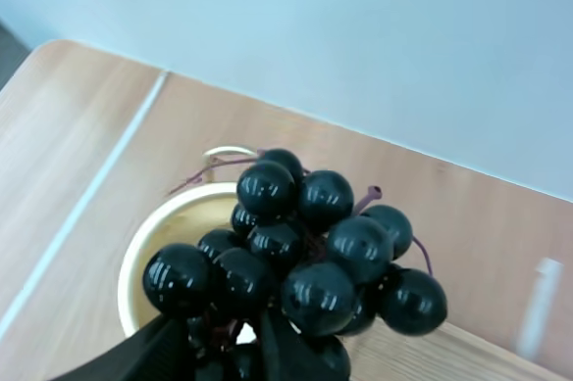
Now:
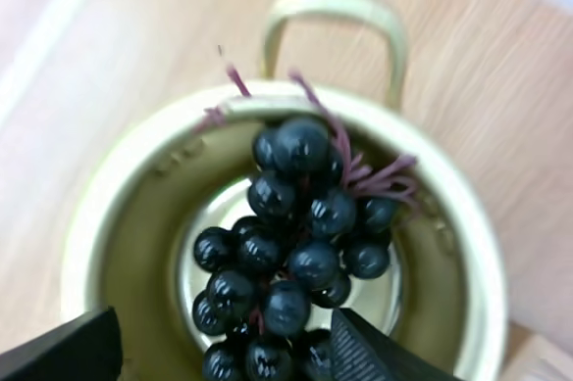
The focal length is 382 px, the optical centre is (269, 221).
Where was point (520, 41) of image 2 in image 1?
[308, 147]
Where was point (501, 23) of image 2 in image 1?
[298, 141]
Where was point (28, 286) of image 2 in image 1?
[66, 335]
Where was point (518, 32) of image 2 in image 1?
[306, 144]
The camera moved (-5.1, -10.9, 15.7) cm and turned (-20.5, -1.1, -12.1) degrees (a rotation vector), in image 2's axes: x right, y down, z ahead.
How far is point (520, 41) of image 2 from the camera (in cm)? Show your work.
In image 1: (308, 147)
Lens distortion: small
Without the rotation = (308, 147) rotated by (20.5, 1.1, 12.1) degrees = (354, 1)
Disparity in x = 354 - 520 = -166 px
Pixels from centre = 354 - 269 = 85 px
Depth = (focal length * move right - pixels from centre * move ahead) / disparity = (382 * (-5.1) - 85 * 15.7) / (-166) = (-1948.2 - 1334.5) / (-166) = -3282.7 / (-166) = 19.8 cm
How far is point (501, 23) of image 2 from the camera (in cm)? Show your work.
In image 1: (298, 141)
Lens distortion: small
Without the rotation = (298, 141) rotated by (20.5, 1.1, 12.1) degrees = (345, -9)
Disparity in x = 345 - 501 = -156 px
Pixels from centre = 345 - 269 = 76 px
Depth = (focal length * move right - pixels from centre * move ahead) / disparity = (382 * (-5.1) - 76 * 15.7) / (-156) = (-1948.2 - 1193.2) / (-156) = -3141.4 / (-156) = 20.1 cm
